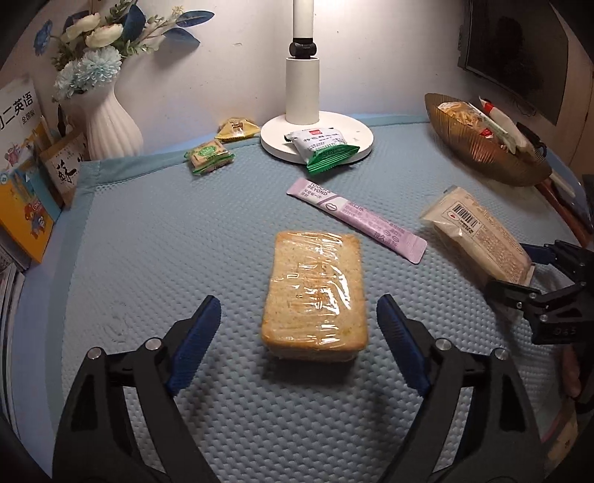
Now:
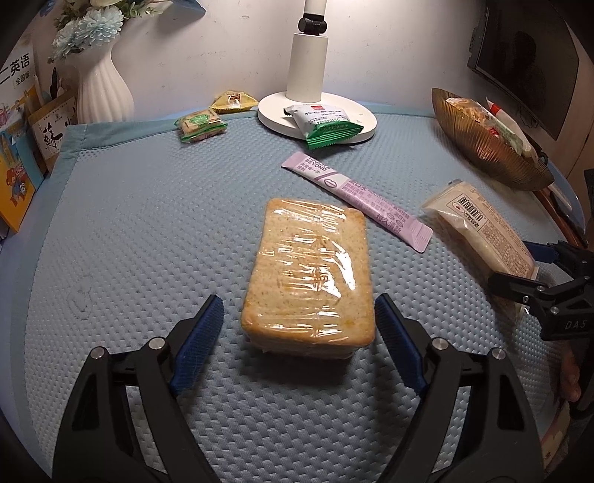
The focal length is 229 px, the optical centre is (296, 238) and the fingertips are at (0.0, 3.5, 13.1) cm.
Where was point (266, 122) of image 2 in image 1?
[269, 149]
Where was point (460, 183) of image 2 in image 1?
[455, 190]
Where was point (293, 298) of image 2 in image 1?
[301, 315]
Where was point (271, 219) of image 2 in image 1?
[279, 249]
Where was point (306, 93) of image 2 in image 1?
[304, 114]
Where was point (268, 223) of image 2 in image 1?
[277, 254]
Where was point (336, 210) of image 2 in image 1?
[334, 237]
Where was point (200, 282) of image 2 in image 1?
[224, 304]
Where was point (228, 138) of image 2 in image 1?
[235, 167]
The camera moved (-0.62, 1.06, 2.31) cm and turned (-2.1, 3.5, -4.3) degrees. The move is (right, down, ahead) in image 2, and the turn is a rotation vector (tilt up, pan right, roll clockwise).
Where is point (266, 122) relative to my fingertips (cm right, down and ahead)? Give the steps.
In image 1: (269, 149)
Lens distortion: too large to triangulate
Estimated depth ≈ 23.9 cm
Right of the camera ≈ -3.4 cm
Down from the camera ≈ -13.4 cm
Offset = (right, down, depth) - fingertips = (-3.4, -13.4, 23.9) - (0.0, 3.5, 13.1) = (-3.4, -16.9, 10.8) cm
Between the fingers? no
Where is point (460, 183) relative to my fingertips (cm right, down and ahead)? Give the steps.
In image 1: (455, 190)
Lens distortion: too large to triangulate
Estimated depth ≈ 18.0 cm
Right of the camera ≈ 16.3 cm
Down from the camera ≈ -5.5 cm
Offset = (right, down, depth) - fingertips = (16.3, -5.5, 18.0) - (0.0, 3.5, 13.1) = (16.3, -9.0, 4.9) cm
Between the fingers? no
